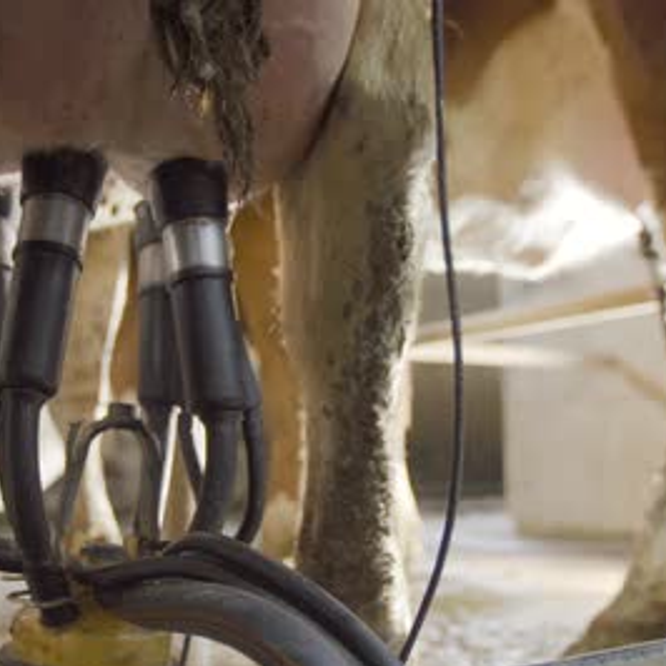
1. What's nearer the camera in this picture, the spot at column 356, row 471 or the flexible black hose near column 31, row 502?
the flexible black hose near column 31, row 502
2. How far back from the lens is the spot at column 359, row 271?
~28.9 inches
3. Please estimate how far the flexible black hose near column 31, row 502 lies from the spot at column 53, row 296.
~4.9 inches
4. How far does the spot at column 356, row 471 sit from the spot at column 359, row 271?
~5.7 inches
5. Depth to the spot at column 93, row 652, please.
~23.7 inches
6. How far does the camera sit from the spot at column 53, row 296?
~24.1 inches
